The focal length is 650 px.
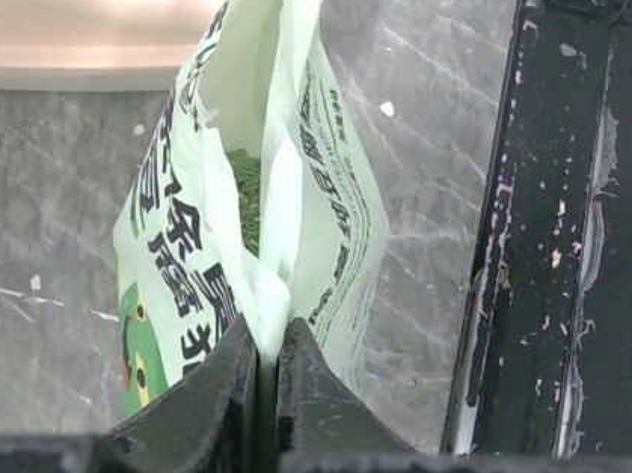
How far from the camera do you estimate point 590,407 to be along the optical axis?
388mm

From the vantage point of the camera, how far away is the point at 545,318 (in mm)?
402

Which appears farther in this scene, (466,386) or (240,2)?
(466,386)

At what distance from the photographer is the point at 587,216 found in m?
0.420

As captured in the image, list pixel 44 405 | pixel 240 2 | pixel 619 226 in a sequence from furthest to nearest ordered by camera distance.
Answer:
pixel 619 226, pixel 44 405, pixel 240 2

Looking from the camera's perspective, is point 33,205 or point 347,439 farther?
point 33,205

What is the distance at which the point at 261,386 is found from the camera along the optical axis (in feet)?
0.357

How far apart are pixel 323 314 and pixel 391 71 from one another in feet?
0.997

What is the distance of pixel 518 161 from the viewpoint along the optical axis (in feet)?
1.399

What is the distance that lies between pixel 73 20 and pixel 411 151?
0.215 m

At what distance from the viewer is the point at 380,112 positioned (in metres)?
0.426

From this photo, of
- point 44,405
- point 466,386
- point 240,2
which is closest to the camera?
point 240,2

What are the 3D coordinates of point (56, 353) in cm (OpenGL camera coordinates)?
(-15.0, -6.7, -37.1)

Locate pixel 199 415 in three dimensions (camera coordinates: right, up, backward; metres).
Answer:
(-0.016, -0.024, -0.087)

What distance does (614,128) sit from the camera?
17.06 inches

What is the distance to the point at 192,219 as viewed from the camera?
15.1 centimetres

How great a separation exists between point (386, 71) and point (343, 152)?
0.868ft

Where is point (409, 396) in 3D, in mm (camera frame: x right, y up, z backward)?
(55, -95, -385)

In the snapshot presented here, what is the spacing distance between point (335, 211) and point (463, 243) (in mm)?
256

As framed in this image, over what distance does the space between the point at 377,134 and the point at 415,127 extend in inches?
1.02

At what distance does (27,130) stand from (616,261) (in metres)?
0.377

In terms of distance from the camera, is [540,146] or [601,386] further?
[540,146]

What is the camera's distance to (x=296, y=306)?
145mm
